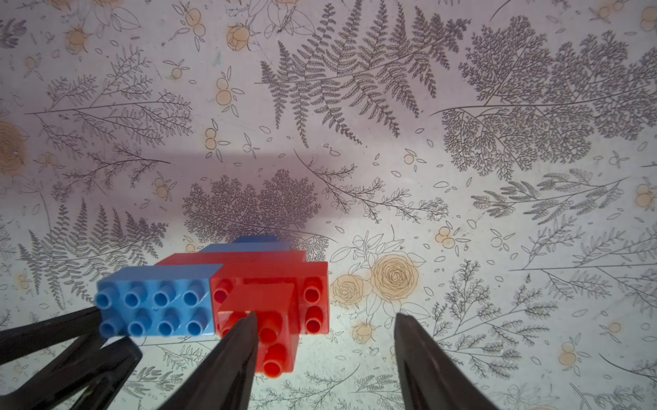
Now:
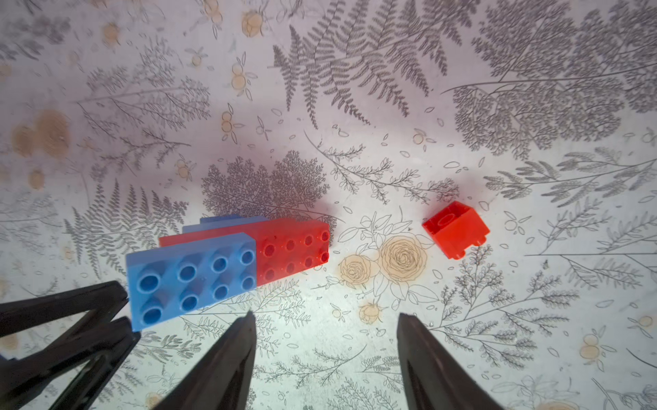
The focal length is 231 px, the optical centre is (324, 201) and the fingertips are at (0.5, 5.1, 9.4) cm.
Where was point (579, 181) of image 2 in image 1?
[556, 200]
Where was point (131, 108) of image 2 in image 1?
[101, 121]
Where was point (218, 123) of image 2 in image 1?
[201, 140]
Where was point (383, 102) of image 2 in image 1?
[374, 122]
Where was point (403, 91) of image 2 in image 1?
[394, 111]
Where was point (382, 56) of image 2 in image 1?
[373, 76]
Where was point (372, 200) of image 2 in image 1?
[364, 219]
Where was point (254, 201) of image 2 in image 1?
[241, 222]
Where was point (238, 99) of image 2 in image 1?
[223, 116]
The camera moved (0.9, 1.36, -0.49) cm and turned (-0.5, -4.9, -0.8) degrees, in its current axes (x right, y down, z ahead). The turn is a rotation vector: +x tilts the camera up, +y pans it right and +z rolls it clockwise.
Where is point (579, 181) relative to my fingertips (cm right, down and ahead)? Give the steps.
Same point in image 1: (556, 200)
Lens distortion: small
With the camera's turn undone = (556, 200) rotated by (0.5, 4.9, 0.8) degrees = (600, 201)
Shift in x = 600 - 579 = 21 px
Pixels from centre = 600 - 324 = 276 px
Depth = (focal length * move right - pixels from centre * move ahead) / shift = (231 * 0.9 - 276 * (-0.49)) / 21 = (207.9 - (-135.24)) / 21 = 343.14 / 21 = 16.3 cm
Right of the camera ≈ 18.1 cm
Down from the camera ≈ -1.3 cm
Offset = (right, down, depth) - fingertips = (18.1, -1.3, 16.3) - (0.5, 5.1, 9.4) = (17.6, -6.4, 6.9) cm
Between the fingers? no
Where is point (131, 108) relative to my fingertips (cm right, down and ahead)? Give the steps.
Same point in image 1: (101, 121)
Lens distortion: small, but non-square pixels can throw off triangulation
Estimated depth ≈ 21.6 cm
Right of the camera ≈ -18.1 cm
Down from the camera ≈ -8.1 cm
Offset = (right, down, depth) - fingertips = (-18.1, -8.1, 21.6) - (0.5, 5.1, 9.4) = (-18.6, -13.2, 12.2) cm
Between the fingers? no
